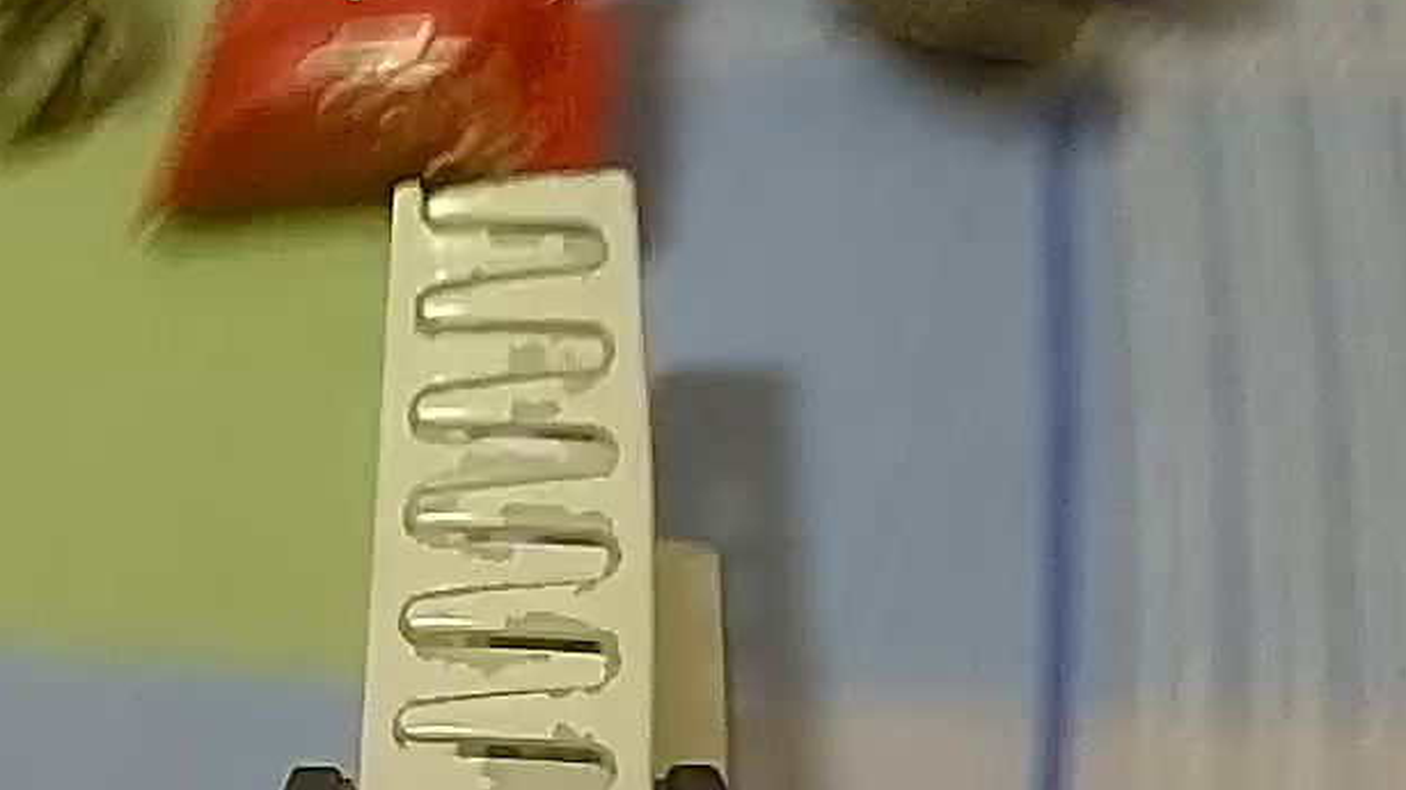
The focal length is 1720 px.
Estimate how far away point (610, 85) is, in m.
0.258
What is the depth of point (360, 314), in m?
0.248
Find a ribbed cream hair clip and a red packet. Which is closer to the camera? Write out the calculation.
Ribbed cream hair clip: at (520, 553), depth ~ 14.8 cm
Red packet: at (408, 51), depth ~ 23.8 cm
Depths: 14.8 < 23.8
Closer to the camera: ribbed cream hair clip
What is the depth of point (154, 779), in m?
0.221
